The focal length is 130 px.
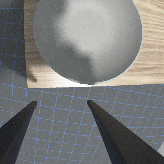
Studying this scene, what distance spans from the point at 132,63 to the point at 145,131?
19.4 cm

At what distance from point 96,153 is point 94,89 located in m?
0.16

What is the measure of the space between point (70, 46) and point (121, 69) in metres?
0.09

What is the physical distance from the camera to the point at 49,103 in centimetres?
21.5

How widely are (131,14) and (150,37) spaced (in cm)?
7.4

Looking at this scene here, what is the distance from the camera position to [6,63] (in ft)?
0.61

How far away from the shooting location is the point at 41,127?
0.23m

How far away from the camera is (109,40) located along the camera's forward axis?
199mm

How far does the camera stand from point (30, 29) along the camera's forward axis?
0.18 m

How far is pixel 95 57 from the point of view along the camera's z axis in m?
0.20

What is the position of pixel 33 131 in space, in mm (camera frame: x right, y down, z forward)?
(-94, 100, 226)

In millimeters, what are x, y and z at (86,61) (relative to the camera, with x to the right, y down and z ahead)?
(7, -32, 197)

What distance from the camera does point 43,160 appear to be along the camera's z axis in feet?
0.82

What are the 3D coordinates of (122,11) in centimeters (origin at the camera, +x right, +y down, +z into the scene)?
(6.7, -10.9, 17.3)

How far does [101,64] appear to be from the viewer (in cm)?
19.5

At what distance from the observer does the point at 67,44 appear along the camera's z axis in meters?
0.19
